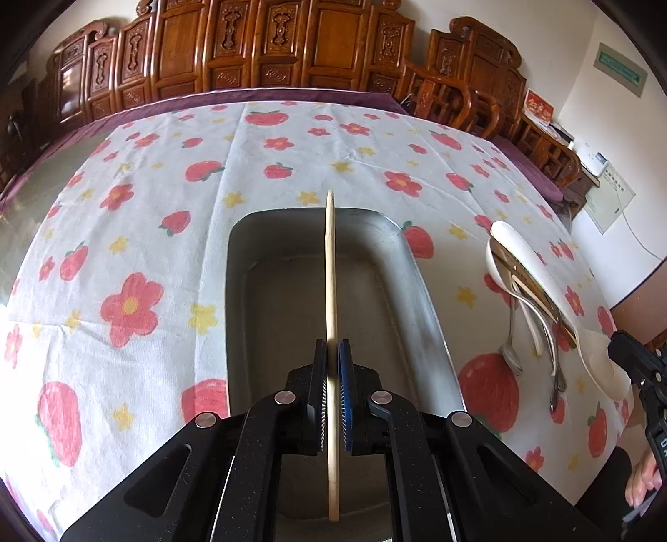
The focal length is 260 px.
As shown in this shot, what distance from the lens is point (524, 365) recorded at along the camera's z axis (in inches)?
7.70

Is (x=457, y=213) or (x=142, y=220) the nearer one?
(x=142, y=220)

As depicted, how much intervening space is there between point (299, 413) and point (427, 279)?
0.192 metres

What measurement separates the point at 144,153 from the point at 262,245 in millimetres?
319

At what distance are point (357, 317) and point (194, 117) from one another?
1.583 feet

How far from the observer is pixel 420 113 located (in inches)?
31.35

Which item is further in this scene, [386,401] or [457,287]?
[457,287]

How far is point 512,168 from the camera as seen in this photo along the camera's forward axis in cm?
49.2

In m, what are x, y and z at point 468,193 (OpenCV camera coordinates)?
(0.212, -0.141, 0.343)

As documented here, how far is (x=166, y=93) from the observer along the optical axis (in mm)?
725

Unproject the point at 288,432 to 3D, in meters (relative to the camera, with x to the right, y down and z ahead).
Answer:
(-0.013, 0.044, 0.066)

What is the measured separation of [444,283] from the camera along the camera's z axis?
0.232 metres

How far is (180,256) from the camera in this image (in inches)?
7.89

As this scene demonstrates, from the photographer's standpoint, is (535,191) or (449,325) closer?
(449,325)

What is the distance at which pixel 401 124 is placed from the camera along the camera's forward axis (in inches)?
18.05

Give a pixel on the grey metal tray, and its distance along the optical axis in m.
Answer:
(420, 292), 0.158 m

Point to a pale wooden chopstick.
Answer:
(332, 267)

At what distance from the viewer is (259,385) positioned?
0.156 m

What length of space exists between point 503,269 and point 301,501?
0.291 m
